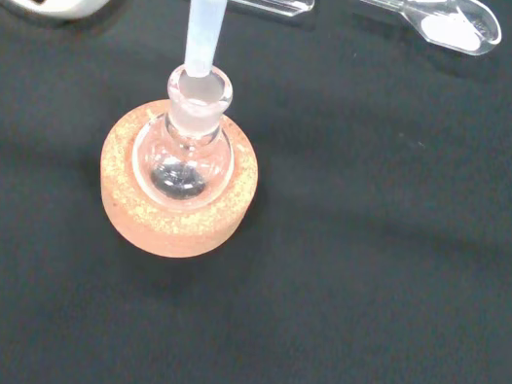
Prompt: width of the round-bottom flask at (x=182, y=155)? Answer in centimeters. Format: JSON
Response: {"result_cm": 4.4}

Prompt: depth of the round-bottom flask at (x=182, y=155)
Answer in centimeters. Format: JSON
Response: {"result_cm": 27.6}

